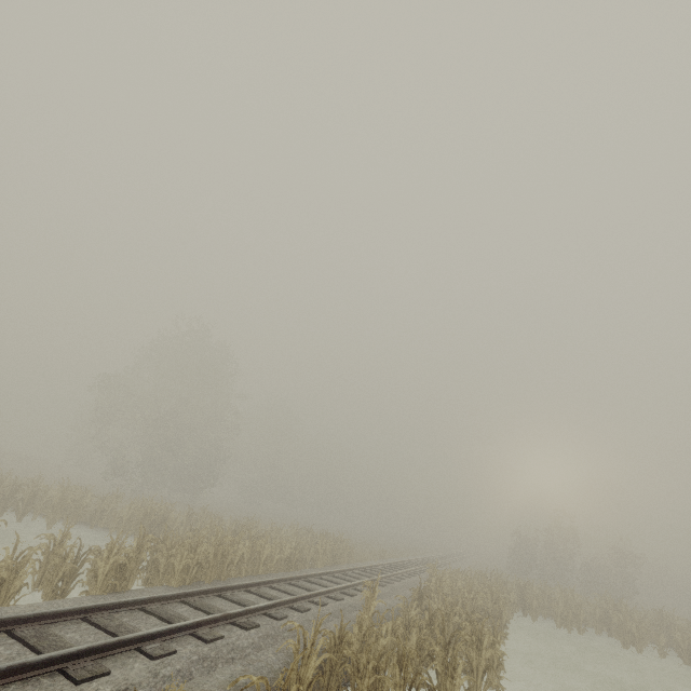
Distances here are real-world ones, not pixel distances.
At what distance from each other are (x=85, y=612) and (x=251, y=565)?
26.2 ft

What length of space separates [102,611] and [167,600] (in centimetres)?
161

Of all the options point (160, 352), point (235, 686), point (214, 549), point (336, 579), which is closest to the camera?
point (235, 686)

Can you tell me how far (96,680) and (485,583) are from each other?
16720mm

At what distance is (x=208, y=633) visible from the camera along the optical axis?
6891 millimetres

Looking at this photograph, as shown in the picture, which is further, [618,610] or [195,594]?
[618,610]

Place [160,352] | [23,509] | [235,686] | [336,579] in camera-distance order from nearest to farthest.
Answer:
[235,686] → [336,579] → [23,509] → [160,352]

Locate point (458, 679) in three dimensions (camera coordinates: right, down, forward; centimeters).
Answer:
(233, 691, 714)

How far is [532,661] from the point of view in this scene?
13.0 m

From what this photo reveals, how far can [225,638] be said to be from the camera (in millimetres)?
6953

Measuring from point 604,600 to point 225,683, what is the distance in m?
24.9

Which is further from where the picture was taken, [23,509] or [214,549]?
[23,509]

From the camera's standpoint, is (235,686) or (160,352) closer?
(235,686)

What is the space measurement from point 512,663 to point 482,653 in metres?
5.83

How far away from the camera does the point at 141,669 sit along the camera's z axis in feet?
17.3

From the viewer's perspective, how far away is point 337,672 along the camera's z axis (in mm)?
6793

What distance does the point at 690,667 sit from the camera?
1600 cm
